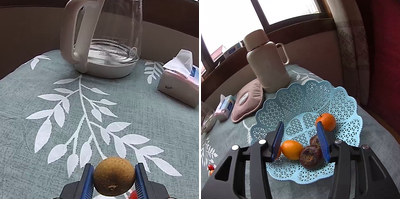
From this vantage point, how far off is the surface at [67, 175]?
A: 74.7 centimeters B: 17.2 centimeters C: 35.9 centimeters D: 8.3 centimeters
B: 17.2 centimeters
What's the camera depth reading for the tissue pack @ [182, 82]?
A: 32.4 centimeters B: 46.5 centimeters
A: 32.4 centimeters
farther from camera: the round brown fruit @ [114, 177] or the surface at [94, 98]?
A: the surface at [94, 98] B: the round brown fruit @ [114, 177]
A: the surface at [94, 98]
